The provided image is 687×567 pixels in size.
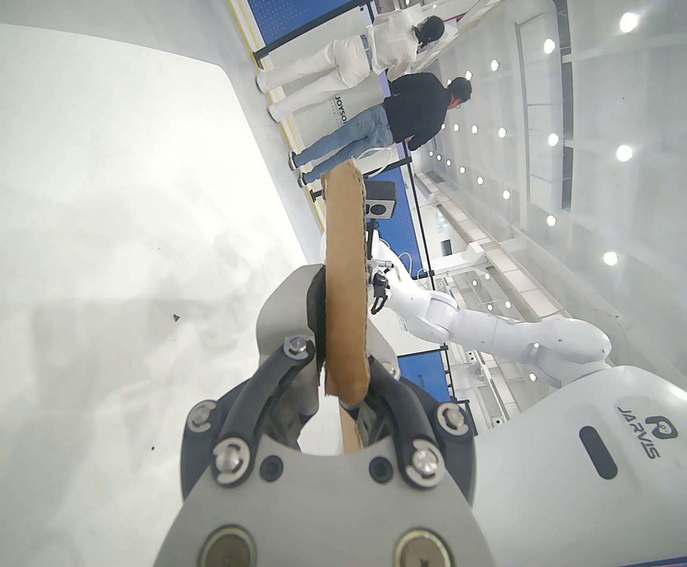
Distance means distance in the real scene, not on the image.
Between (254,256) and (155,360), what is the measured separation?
261mm

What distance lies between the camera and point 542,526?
0.970 feet

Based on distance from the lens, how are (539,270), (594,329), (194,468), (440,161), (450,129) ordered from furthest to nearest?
(440,161)
(450,129)
(539,270)
(594,329)
(194,468)

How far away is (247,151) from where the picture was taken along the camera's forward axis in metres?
0.527

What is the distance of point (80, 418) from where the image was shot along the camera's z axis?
17.4 centimetres

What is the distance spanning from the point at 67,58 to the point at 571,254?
523.2 centimetres

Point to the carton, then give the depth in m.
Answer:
(346, 259), 0.104 m

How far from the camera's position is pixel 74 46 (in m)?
0.215

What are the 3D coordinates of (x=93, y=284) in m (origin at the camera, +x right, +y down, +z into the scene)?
(-0.198, -0.003, 0.207)

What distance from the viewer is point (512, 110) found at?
3870mm

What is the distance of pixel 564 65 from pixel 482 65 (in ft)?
5.680

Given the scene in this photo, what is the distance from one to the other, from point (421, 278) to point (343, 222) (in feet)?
11.802

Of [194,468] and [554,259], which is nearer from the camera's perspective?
[194,468]

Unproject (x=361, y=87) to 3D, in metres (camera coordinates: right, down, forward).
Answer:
(0.329, -1.986, 2.469)

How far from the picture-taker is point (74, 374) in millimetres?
178

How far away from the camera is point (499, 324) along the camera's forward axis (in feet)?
1.850

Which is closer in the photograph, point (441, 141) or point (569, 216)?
point (569, 216)

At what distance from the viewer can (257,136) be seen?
2072 millimetres
